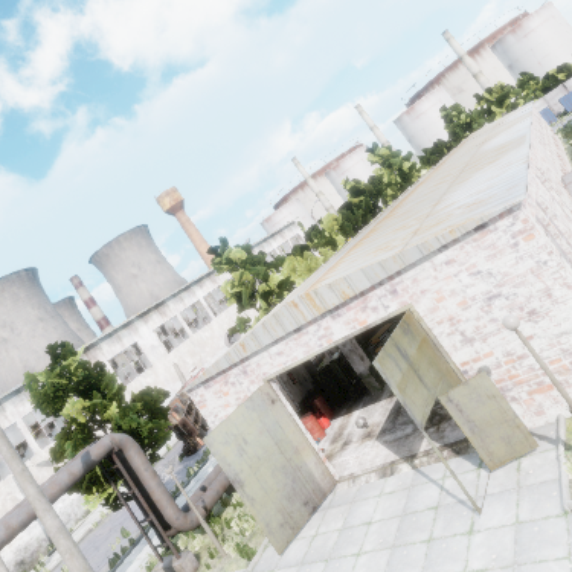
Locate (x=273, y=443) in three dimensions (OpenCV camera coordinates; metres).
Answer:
(-0.46, 4.75, 15.86)

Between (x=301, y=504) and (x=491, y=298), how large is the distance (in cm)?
842

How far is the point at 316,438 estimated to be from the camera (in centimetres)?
2053

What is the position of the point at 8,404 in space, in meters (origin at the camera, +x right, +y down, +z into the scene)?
(-19.24, 8.09, 33.41)

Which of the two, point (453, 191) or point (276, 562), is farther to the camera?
point (453, 191)

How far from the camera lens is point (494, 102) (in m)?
76.3

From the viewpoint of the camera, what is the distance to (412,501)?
1361 cm

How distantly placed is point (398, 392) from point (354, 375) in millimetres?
12433

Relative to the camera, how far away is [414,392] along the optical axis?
11.8 metres

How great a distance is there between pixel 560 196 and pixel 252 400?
14839mm

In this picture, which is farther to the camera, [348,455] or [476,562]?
[348,455]

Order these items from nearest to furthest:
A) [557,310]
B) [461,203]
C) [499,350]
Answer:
[557,310]
[499,350]
[461,203]

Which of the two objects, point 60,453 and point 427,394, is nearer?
point 427,394

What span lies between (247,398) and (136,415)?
20.4 ft

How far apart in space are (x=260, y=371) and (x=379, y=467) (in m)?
4.53

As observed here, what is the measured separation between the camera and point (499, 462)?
1241cm

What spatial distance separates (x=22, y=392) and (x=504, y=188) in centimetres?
3395

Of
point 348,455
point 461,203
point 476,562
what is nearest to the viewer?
point 476,562

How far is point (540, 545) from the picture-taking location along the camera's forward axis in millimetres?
10079

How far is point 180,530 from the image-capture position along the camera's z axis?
18041mm

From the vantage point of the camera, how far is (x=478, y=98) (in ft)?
261

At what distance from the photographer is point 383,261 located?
12898 mm

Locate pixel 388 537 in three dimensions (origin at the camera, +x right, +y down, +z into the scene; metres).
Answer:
(2.38, 5.96, 12.94)
